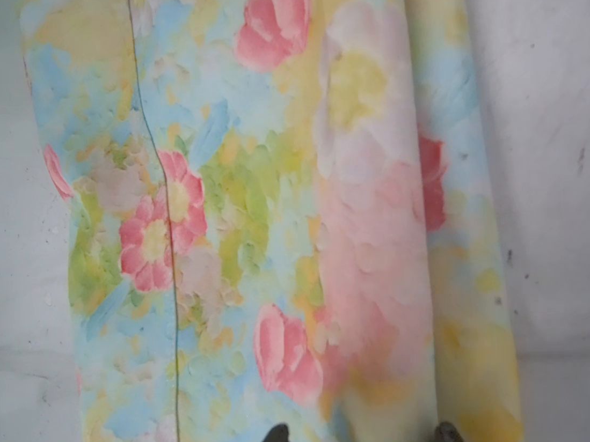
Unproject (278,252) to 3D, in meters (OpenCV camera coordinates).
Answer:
(-0.005, 0.011, 0.138)

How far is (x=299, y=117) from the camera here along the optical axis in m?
0.129

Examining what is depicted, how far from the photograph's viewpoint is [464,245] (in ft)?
0.331

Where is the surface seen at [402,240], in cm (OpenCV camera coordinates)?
(2.9, 0.5, 9.4)

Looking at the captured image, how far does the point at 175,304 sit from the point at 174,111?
8.2 centimetres

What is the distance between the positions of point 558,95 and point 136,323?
0.652ft

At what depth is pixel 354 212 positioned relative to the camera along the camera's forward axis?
99 millimetres

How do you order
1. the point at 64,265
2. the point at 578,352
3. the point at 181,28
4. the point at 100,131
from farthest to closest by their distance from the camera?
the point at 64,265 → the point at 100,131 → the point at 181,28 → the point at 578,352

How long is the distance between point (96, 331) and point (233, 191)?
0.379ft

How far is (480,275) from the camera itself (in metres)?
0.099

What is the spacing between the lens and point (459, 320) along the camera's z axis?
0.334ft

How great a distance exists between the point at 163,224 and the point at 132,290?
0.038 meters

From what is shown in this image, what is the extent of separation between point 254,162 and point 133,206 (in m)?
0.081

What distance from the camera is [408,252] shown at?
0.308 ft

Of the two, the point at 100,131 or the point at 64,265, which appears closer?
the point at 100,131

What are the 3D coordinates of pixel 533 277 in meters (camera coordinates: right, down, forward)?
(0.070, 0.016, 0.095)

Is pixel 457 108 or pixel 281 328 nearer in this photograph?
pixel 457 108

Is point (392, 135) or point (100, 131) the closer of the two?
point (392, 135)

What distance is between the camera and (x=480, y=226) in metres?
0.099

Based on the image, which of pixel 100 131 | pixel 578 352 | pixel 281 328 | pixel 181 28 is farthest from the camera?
pixel 100 131

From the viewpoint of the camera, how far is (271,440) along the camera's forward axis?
0.279 ft

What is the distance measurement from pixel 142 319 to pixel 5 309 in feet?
0.697

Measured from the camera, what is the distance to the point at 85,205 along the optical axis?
0.683 ft
